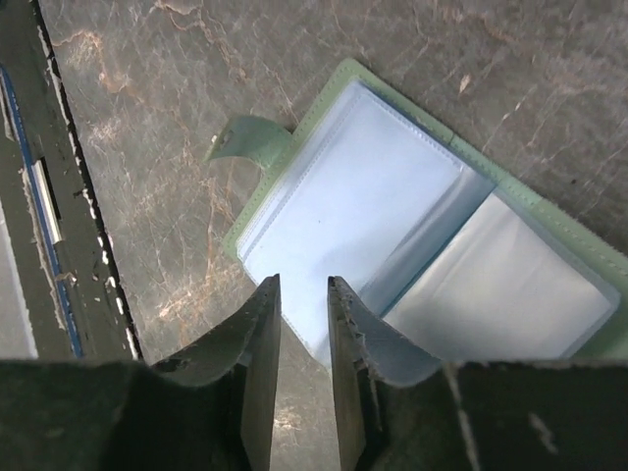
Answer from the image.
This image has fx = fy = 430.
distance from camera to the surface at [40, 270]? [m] 0.31 m
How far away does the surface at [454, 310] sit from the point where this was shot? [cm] 15 cm
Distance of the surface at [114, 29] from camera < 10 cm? nope
